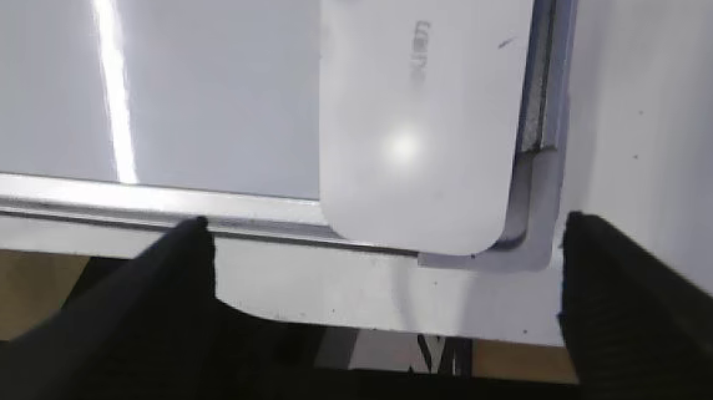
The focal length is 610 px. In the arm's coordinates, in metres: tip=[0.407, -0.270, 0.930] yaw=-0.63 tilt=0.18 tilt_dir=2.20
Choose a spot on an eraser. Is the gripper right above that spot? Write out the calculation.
Eraser: at (426, 36)
Where the gripper would land: (418, 129)
Error right in the picture ≈ 0.002 m
Error up in the picture ≈ 0.028 m
Picture right, in the arm's axes = (cos(yaw), sin(yaw)) = (cos(-0.63), sin(-0.63)) = (0.808, -0.589)
Picture up, in the arm's axes = (-sin(yaw), cos(yaw)) = (0.589, 0.808)
Move = error right × picture right + error up × picture up = 0.002 × (0.808, -0.589) + 0.028 × (0.589, 0.808) = (0.018, 0.021) m
Goal = tip + move = (0.407, -0.270) + (0.018, 0.021) = (0.425, -0.249) m
Length of the move = √(0.018² + 0.021²) = 0.028 m
Lined up (within 0.02 m)? 0.028 ≥ 0.02, so no
